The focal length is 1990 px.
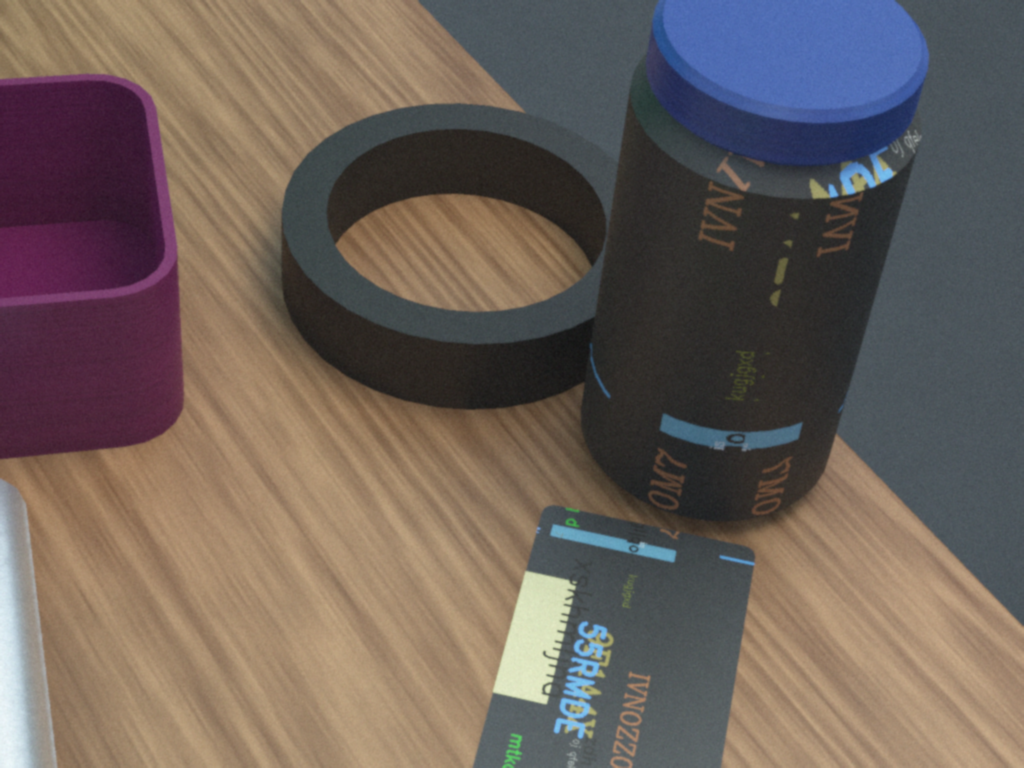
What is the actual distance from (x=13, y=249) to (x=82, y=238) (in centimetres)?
1.9

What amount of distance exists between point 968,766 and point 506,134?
22.0cm

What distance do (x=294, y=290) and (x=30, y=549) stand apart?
4.29 inches

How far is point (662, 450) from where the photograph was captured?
48.0 cm

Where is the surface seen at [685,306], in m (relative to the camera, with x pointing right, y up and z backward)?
(0.039, 0.017, -0.448)

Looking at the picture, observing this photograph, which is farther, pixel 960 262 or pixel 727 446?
pixel 960 262

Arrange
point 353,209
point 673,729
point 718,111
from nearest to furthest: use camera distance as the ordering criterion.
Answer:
point 718,111, point 673,729, point 353,209

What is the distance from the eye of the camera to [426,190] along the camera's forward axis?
0.580m

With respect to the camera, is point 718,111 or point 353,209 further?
point 353,209

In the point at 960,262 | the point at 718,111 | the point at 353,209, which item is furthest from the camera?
the point at 960,262

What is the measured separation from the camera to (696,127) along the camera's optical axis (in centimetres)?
42.0

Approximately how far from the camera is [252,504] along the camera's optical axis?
0.492 metres

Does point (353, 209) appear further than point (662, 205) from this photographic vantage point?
Yes

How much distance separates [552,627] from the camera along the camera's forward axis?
471 mm

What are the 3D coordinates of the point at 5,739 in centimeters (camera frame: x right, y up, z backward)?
(-10.4, -7.3, -40.7)

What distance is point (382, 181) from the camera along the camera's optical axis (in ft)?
1.865

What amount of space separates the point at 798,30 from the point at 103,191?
21.4 cm

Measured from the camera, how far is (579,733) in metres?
0.450

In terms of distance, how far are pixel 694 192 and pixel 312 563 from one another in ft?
0.435

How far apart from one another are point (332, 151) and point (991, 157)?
122.3 cm

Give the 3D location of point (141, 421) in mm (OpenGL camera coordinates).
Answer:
(-93, -9, -498)

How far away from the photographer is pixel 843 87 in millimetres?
415

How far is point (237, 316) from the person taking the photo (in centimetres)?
53.9
